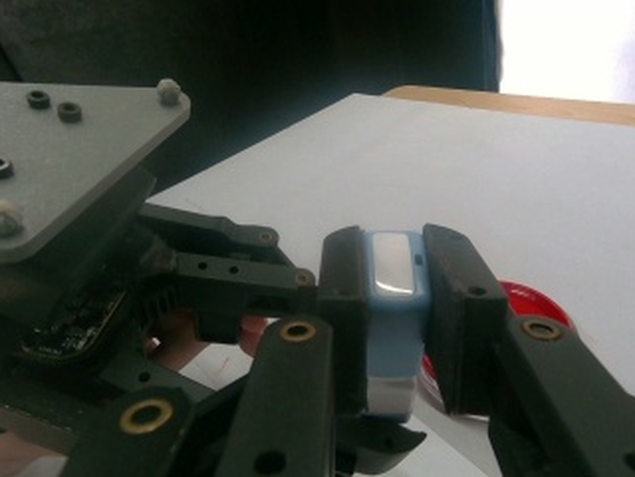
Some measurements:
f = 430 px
Who's farther from the camera here, pixel (604, 219) or pixel (346, 289)? Answer: pixel (604, 219)
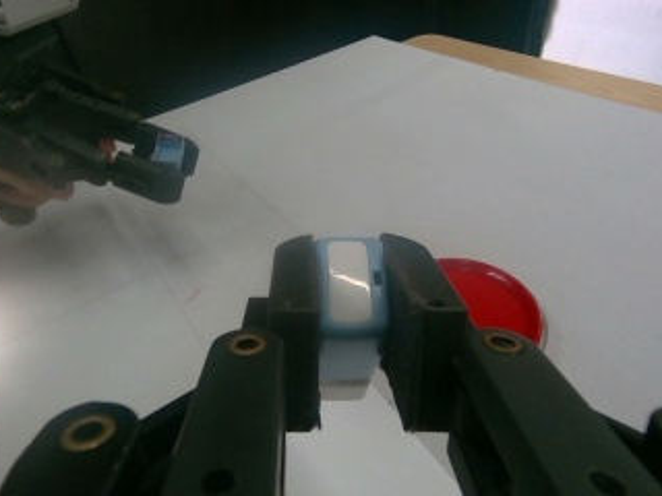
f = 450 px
Who's farther from the camera here, pixel (458, 261) or pixel (377, 468)? Answer: pixel (458, 261)
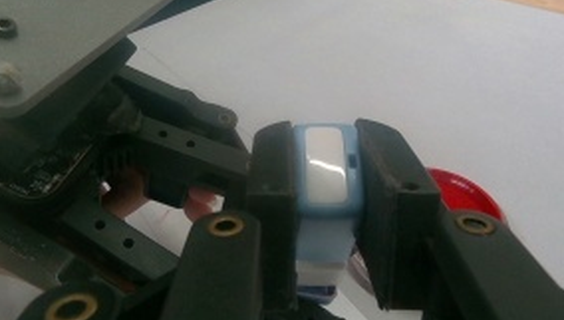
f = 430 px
Who's farther from the camera here, pixel (445, 169) or pixel (545, 261)? Answer: pixel (445, 169)
